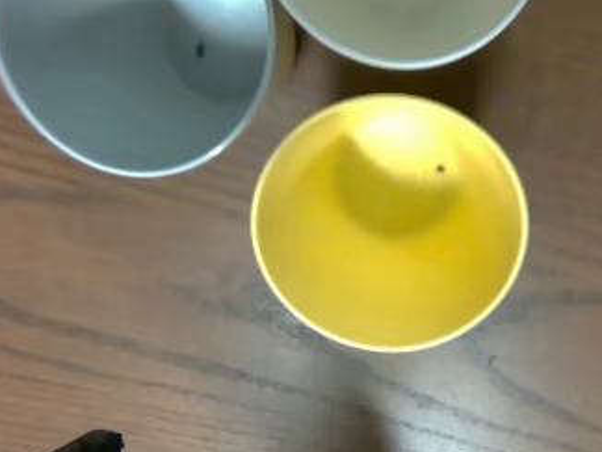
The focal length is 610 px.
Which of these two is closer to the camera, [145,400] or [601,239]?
[601,239]

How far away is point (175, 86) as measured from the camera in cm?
25.1

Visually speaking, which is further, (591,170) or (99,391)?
(99,391)

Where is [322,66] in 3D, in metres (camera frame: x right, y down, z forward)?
(0.009, -0.063, 0.242)

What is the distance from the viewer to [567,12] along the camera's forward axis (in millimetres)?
219

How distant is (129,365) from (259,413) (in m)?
0.06

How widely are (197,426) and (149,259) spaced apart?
85mm

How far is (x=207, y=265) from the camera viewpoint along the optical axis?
27.3 cm

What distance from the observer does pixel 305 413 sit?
0.934 ft

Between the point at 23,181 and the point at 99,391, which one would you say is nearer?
the point at 23,181

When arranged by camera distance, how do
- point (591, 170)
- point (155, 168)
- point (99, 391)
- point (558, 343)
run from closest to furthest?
point (155, 168), point (591, 170), point (558, 343), point (99, 391)

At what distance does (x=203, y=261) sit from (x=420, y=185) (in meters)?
0.10

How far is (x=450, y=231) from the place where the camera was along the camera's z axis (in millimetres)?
234

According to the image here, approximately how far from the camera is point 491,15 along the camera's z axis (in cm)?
15.8

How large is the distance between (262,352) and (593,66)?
18.6cm

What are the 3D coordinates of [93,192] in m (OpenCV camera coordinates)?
(-0.086, -0.014, 0.273)

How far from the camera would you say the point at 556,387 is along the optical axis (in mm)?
259

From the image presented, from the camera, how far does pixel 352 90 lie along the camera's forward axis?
0.794 ft

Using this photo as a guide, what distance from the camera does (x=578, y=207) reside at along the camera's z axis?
9.32 inches

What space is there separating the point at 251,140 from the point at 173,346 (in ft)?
0.34

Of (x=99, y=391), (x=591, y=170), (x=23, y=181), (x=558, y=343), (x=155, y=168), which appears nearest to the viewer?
(x=155, y=168)

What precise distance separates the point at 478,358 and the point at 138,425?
0.540 ft

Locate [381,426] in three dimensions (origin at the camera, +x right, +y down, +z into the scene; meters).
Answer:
(0.038, 0.095, 0.280)
